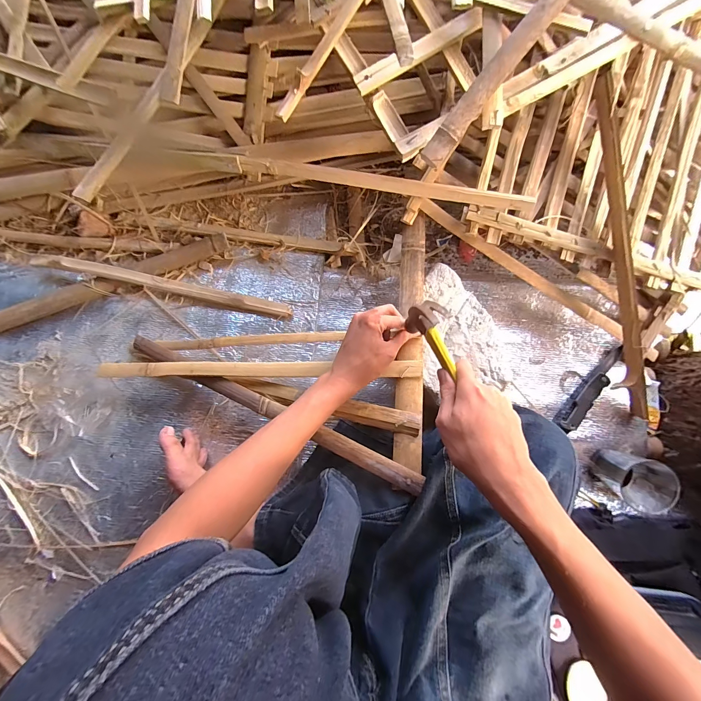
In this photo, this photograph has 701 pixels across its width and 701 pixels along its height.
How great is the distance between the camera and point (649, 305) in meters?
0.54

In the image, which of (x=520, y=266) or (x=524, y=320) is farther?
(x=524, y=320)

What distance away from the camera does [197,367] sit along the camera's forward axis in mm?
477

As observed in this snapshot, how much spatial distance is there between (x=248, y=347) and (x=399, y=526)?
14.41 inches

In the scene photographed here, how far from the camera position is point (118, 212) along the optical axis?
24.20 inches

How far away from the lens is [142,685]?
88 mm

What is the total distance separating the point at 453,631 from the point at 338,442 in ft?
0.80

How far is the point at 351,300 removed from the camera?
22.55 inches

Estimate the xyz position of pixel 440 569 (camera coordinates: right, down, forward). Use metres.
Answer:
(0.104, 0.254, 0.357)

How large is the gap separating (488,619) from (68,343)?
2.498 feet

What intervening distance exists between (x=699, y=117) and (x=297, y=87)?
622 mm

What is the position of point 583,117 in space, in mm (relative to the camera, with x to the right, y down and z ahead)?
(363, -363, 480)

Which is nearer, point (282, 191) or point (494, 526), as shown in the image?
point (494, 526)

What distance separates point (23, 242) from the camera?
0.60 m

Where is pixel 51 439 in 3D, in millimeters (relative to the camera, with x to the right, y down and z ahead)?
(-494, 147, 509)

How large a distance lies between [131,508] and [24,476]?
19.0cm

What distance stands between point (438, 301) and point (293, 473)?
357mm

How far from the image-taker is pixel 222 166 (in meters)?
0.51

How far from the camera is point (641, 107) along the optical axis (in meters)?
0.48

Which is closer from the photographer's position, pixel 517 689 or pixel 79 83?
pixel 517 689

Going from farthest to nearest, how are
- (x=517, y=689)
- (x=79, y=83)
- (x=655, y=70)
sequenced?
(x=655, y=70), (x=79, y=83), (x=517, y=689)

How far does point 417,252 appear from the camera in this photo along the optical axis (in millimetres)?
485

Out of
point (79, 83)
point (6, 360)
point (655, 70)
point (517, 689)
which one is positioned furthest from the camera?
point (6, 360)
